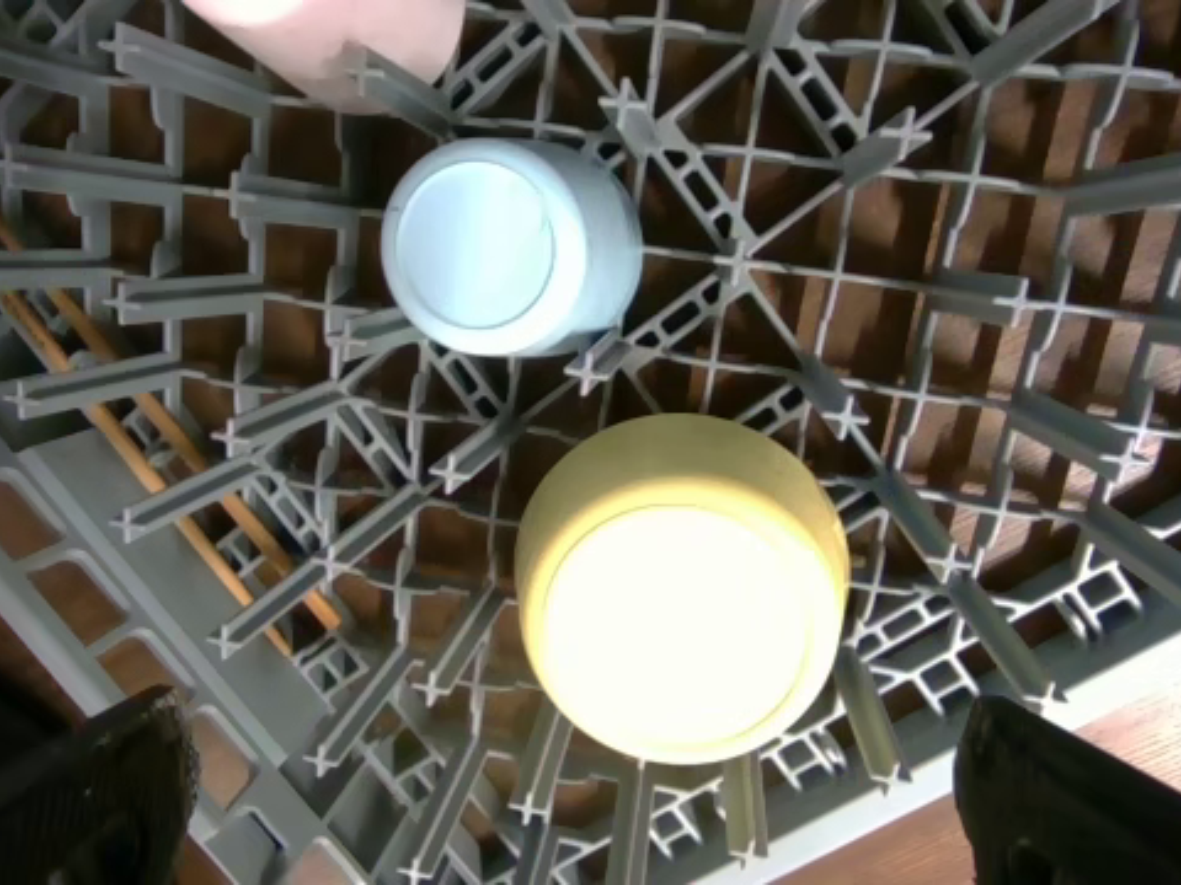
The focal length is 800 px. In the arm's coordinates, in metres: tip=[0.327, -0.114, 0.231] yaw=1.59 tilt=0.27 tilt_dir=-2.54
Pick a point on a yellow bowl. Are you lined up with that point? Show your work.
Yellow bowl: pixel (685, 566)
Spot straight below the gripper: (651, 444)
Error right in the image ≈ 0.011 m
Error up in the image ≈ -0.032 m
Image right, in the arm's axes = (cos(yaw), sin(yaw)) = (cos(1.59), sin(1.59)) = (-0.019, 1.000)
Image up, in the arm's axes = (-sin(yaw), cos(yaw)) = (-1.000, -0.019)
Move = error right × image right + error up × image up = 0.011 × (-0.019, 1.000) + (-0.032) × (-1.000, -0.019) = (0.032, 0.012) m
New position = tip + move = (0.327, -0.114) + (0.032, 0.012) = (0.359, -0.102) m
Distance to move = √(0.032² + 0.012²) = 0.034 m
Lined up (within 0.02 m)? 0.034 ≥ 0.02, so no
